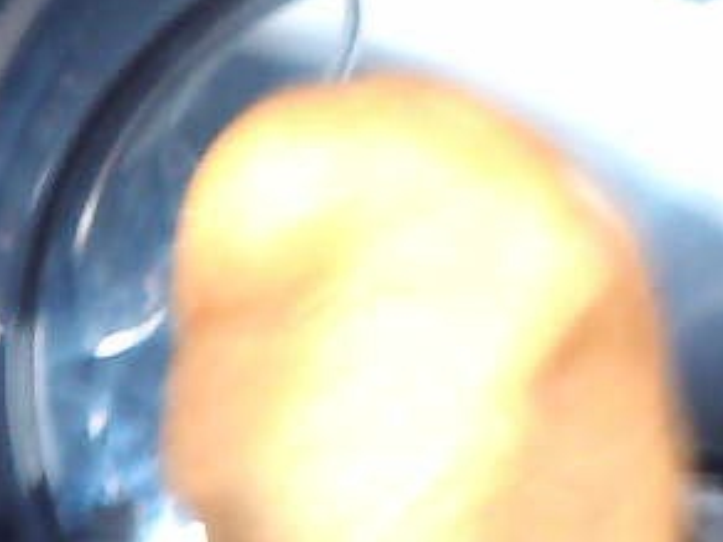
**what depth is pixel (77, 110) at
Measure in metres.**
0.153 metres.

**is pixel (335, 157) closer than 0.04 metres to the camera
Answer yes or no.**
No.

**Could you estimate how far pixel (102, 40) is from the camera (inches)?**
5.9 inches.

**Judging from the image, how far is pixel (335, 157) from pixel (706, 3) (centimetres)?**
6.3 centimetres.

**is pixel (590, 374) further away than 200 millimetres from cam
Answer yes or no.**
No.

